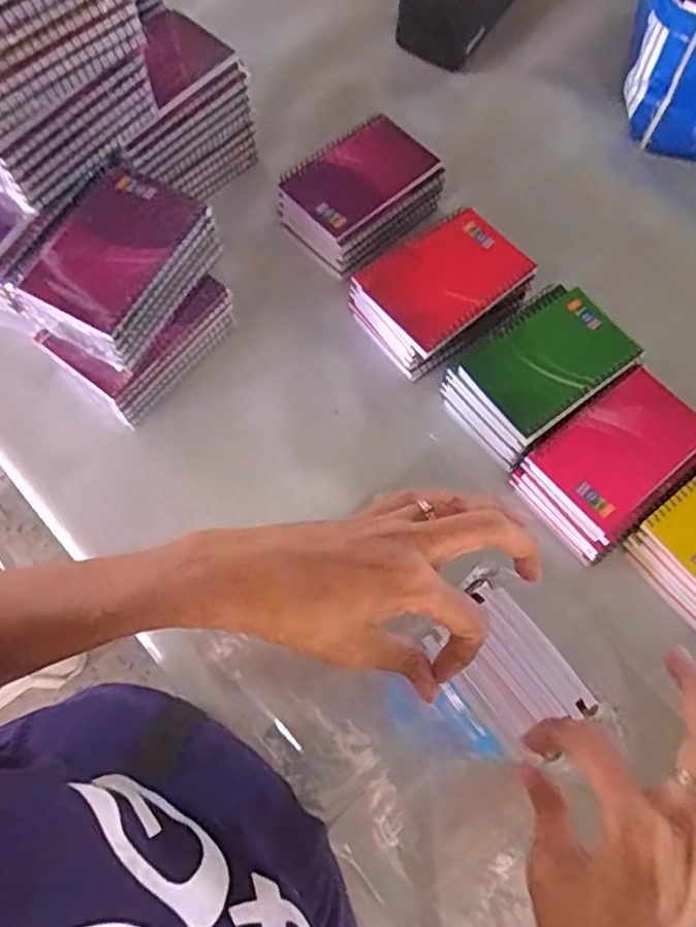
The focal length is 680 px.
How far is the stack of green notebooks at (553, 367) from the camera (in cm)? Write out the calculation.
Opposite edges: (467, 429), (603, 313)
Physical size ≈ 14.9 cm
Apparent size = √((603 − 467)² + (429 − 313)²) = 179 px
Depth = focal length × physical size ÷ apparent size = 680 × 14.9 ÷ 179 = 56.6 cm
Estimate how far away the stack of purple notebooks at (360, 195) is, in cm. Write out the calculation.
Opposite edges: (295, 238), (424, 145)
Physical size ≈ 14.7 cm
Apparent size = √((424 − 295)² + (238 − 145)²) = 159 px
Depth = focal length × physical size ÷ apparent size = 680 × 14.7 ÷ 159 = 62.9 cm
